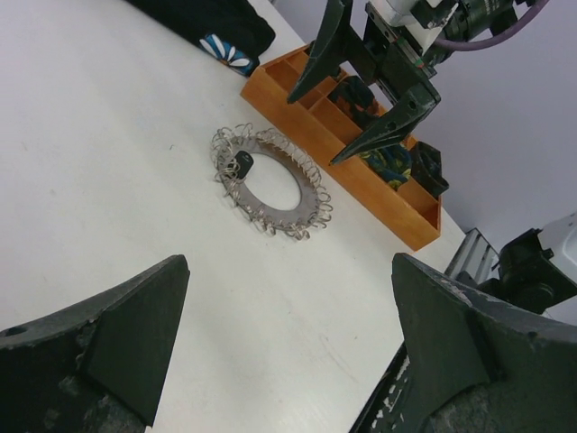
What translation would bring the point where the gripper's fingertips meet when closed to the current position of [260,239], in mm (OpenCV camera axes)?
(-32, 4, 204)

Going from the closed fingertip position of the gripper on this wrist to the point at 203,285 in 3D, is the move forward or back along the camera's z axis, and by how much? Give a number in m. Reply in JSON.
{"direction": "forward", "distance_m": 0.136}

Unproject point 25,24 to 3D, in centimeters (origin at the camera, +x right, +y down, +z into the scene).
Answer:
(-25.4, -18.1, 33.0)

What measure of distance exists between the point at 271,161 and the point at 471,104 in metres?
0.468

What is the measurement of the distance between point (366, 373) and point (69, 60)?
41.6cm

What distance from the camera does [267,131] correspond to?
18.66 inches

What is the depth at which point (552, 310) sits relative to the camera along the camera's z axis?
2.260 feet

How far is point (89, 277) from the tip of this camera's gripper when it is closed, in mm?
164

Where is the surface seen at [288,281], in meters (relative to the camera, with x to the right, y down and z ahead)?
(-0.005, 0.064, 0.344)

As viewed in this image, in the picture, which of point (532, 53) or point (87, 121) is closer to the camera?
point (87, 121)

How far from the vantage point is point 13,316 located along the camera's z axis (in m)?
0.201

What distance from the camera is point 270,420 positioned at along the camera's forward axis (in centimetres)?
25.4

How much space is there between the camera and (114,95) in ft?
1.138

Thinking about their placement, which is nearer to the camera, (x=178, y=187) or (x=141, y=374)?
(x=141, y=374)

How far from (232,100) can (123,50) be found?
0.451 ft

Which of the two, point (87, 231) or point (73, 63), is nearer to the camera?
point (87, 231)

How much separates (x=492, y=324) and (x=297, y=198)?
1.181 ft

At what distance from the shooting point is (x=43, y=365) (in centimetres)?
6.2

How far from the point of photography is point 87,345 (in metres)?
0.075

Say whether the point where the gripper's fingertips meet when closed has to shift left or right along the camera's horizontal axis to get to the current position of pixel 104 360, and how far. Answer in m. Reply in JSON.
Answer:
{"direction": "left", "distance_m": 0.042}

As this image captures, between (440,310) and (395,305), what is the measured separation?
0.343 m

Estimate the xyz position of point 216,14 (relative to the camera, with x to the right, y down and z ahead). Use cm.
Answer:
(-11.6, -30.3, 52.5)

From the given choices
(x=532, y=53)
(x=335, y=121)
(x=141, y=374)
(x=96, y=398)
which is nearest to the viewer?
(x=96, y=398)

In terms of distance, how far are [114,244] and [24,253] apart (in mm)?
54

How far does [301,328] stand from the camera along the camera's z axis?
0.320m

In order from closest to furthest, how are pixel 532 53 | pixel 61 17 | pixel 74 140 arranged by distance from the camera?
pixel 74 140 → pixel 61 17 → pixel 532 53

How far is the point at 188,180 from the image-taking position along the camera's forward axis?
341 millimetres
